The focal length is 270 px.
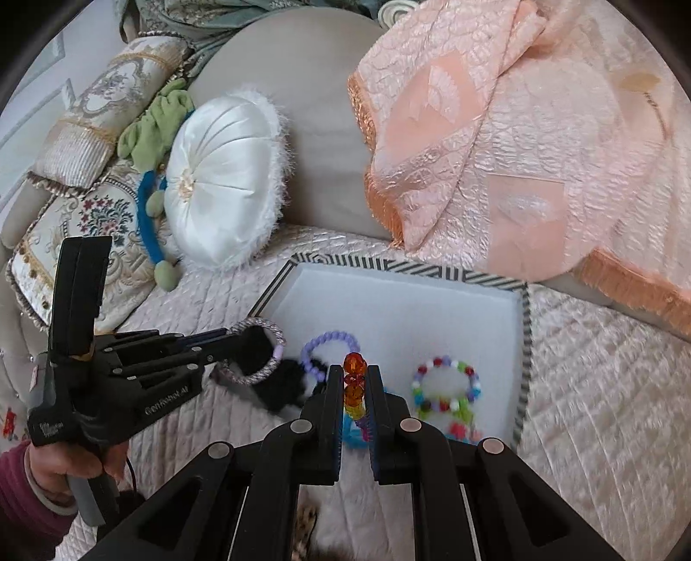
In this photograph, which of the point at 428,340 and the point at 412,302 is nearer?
the point at 428,340

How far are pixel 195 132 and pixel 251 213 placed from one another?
0.221 meters

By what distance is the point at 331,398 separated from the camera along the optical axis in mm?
93

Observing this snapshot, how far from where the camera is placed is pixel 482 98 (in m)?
0.202

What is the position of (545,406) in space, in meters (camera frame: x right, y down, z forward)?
(0.198, 0.101, 0.200)

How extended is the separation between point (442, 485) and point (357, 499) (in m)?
0.198

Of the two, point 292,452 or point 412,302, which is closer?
point 292,452

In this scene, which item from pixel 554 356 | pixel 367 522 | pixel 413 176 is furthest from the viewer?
pixel 413 176

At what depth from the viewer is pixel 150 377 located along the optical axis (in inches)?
4.44

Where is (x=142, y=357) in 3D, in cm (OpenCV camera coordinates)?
(-15.7, 3.9, 15.7)

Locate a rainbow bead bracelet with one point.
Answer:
(354,382)

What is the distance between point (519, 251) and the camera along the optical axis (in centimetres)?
26.8

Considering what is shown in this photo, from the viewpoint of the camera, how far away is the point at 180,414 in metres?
0.292

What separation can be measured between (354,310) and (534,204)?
0.256 metres

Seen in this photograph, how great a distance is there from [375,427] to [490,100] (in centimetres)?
33.7

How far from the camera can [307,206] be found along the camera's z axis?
0.517 m

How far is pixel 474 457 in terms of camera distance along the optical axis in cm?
6.1

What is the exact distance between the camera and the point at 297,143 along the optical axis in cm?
40.8
